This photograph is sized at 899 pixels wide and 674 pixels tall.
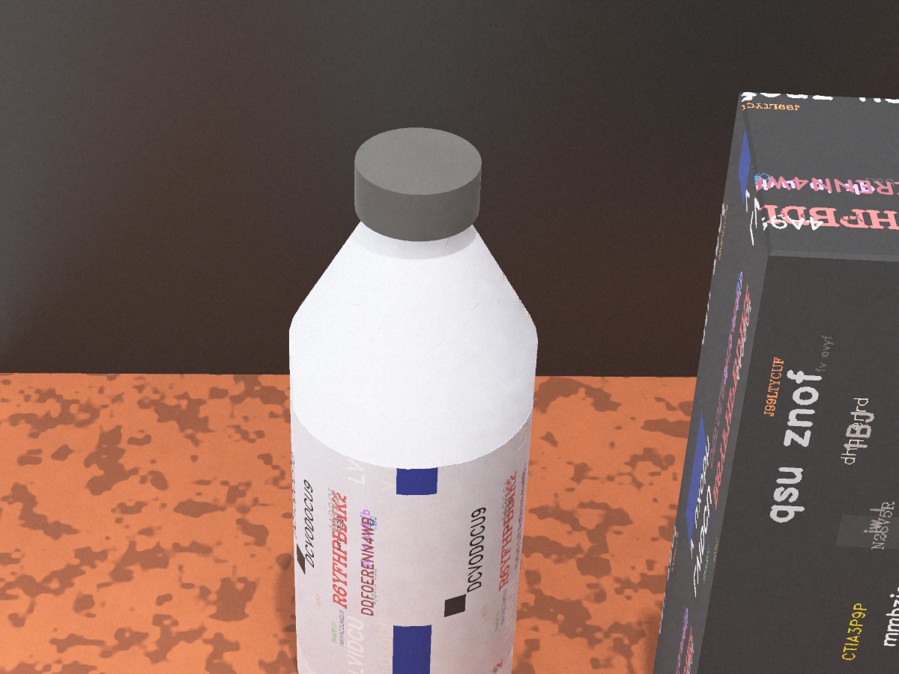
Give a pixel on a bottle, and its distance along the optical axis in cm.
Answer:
(410,427), 43.8 cm

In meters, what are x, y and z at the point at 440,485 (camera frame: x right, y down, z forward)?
(-0.002, 0.037, 0.450)

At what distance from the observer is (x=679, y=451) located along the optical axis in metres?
0.611

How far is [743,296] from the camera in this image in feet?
1.213

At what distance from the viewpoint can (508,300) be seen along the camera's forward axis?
1.472ft

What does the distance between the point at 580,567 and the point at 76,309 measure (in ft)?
0.634

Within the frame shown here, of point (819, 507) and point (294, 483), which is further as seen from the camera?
point (294, 483)

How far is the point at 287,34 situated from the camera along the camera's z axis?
55.6cm

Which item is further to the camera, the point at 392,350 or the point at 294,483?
the point at 294,483

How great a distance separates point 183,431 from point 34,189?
9.4cm

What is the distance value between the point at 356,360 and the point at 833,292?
0.132 metres

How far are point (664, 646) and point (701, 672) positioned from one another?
67 mm

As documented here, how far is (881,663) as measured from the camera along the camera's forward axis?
407mm

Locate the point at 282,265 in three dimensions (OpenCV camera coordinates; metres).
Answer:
(-0.056, -0.024, 0.608)

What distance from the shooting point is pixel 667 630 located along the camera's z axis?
1.546ft

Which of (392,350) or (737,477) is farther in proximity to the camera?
(392,350)

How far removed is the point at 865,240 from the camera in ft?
1.132

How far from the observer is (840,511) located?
1.247 feet
